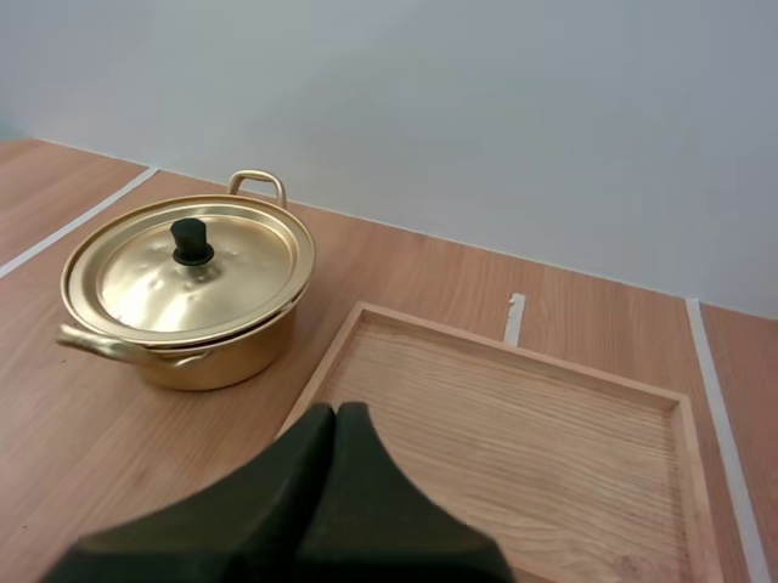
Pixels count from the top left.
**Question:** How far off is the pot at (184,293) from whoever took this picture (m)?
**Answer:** I'd say 0.311 metres.

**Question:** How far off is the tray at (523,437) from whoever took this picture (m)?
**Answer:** I'd say 0.324 metres.

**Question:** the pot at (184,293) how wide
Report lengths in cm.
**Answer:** 17.0 centimetres

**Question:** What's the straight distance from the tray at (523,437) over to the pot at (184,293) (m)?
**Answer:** Straight line: 0.249 metres.

